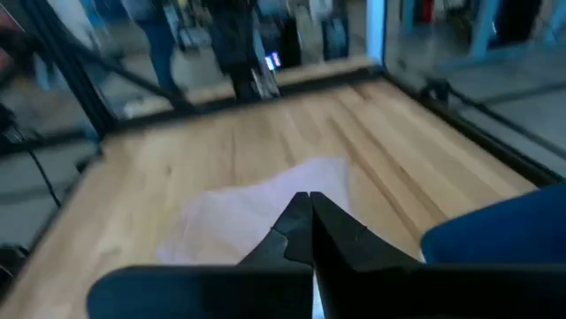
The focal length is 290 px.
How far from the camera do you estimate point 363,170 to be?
0.464m

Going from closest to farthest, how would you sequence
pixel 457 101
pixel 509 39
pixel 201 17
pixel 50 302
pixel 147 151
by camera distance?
1. pixel 50 302
2. pixel 201 17
3. pixel 147 151
4. pixel 457 101
5. pixel 509 39

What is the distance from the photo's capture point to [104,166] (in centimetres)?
58.7

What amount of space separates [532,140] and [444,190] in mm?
1723

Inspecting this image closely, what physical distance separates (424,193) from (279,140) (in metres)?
0.280

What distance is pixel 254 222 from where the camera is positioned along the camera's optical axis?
1.336 ft

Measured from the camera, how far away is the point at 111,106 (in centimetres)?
71.4

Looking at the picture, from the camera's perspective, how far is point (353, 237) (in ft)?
0.227

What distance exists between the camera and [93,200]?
49.9 cm

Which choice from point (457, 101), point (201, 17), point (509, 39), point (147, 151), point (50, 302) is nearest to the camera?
point (50, 302)

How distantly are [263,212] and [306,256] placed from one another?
1.200 ft

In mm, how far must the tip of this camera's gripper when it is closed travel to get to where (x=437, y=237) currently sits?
150

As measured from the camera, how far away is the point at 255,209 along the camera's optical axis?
1.404 ft

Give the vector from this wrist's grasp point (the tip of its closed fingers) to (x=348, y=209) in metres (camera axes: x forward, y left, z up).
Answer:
(0.292, -0.080, -0.050)

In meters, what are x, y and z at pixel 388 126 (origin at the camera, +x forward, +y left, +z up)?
(0.561, -0.207, 0.066)

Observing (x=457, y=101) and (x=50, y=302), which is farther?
(x=457, y=101)

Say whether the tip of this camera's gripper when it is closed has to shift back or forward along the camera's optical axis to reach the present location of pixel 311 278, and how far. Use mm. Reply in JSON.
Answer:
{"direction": "back", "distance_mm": 74}

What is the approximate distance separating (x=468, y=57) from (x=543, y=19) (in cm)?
83.6

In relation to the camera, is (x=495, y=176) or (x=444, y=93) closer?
(x=495, y=176)

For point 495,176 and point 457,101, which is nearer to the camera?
point 495,176

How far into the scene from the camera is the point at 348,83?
74.9cm

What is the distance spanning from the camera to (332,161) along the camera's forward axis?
49.0 cm

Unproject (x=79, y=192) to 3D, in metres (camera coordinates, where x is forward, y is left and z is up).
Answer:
(0.525, 0.375, -0.060)

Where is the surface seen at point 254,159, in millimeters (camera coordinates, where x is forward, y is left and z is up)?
(534, 53, 2)

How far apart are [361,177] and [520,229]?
237 mm

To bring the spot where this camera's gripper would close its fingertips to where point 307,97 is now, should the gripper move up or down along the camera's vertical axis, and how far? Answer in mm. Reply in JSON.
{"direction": "up", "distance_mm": 172}

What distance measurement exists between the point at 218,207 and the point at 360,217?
21.0 centimetres
